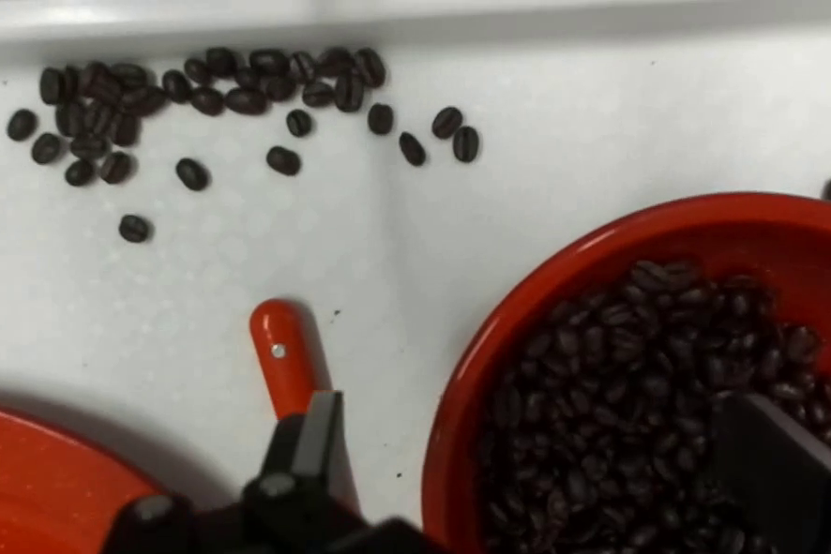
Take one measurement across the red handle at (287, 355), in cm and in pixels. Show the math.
Physical size: about 1.6 cm
Opposite edges: (260, 363), (307, 351)
Size in pixels = sqrt((307 - 260)^2 + (363 - 351)^2) = 49 px
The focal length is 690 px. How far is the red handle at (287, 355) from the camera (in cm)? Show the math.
Depth = focal length * physical size / size in pixels = 690 * 1.6 / 49 = 22.5 cm
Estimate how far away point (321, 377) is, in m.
0.240
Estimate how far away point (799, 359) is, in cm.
20.9
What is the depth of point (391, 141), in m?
0.226
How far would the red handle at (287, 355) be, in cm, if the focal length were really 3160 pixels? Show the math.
Depth = focal length * physical size / size in pixels = 3160 * 1.6 / 49 = 103.2 cm
